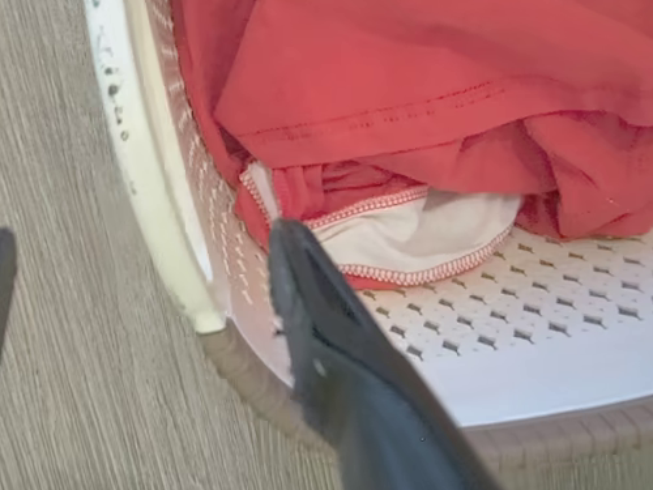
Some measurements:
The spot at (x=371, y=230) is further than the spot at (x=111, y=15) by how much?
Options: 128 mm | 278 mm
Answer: 128 mm
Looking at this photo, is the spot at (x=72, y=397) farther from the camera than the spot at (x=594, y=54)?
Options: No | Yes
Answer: Yes
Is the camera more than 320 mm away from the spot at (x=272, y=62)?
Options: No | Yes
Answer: No
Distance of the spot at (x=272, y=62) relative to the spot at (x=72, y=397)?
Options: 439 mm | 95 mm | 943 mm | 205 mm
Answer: 205 mm
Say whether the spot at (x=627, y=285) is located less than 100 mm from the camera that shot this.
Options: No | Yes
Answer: No
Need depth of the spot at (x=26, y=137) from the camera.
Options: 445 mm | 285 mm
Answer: 285 mm
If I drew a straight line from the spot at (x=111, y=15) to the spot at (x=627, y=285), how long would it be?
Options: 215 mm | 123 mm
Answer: 215 mm
